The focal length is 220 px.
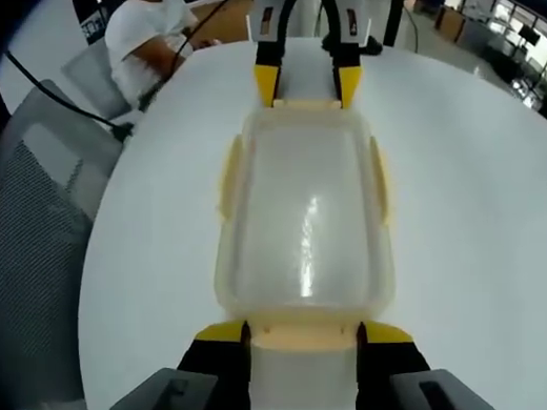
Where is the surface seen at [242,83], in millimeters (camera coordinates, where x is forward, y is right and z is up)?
(255, -43, 156)

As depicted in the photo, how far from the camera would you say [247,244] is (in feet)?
0.479

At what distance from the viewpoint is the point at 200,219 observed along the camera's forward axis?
0.552ft

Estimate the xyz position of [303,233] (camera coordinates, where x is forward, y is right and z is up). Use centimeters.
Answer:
(14.5, 2.0, -1.9)

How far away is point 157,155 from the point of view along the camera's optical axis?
0.698 ft

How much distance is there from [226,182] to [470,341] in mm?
229

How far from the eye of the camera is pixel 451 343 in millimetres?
97

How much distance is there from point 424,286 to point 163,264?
19.5 centimetres

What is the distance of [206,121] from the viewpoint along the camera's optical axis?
0.225 m

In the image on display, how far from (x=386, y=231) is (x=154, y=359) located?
19.9 centimetres

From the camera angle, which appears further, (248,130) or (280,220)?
(248,130)

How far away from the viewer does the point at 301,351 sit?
0.115 metres

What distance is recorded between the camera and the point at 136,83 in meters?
0.593

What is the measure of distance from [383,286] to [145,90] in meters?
0.840

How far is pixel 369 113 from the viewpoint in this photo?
20.5 centimetres

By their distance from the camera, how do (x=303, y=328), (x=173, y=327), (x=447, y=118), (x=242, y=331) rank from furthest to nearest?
(x=447, y=118), (x=173, y=327), (x=303, y=328), (x=242, y=331)

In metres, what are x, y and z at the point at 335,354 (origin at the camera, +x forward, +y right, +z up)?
(0.112, 0.036, -0.093)

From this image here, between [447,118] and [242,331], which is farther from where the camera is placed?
[447,118]

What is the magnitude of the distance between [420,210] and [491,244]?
8.6cm

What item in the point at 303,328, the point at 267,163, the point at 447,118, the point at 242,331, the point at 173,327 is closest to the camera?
the point at 242,331

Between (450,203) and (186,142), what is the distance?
0.258 metres

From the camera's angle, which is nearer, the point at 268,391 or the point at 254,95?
the point at 268,391

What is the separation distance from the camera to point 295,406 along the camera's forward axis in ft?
0.320
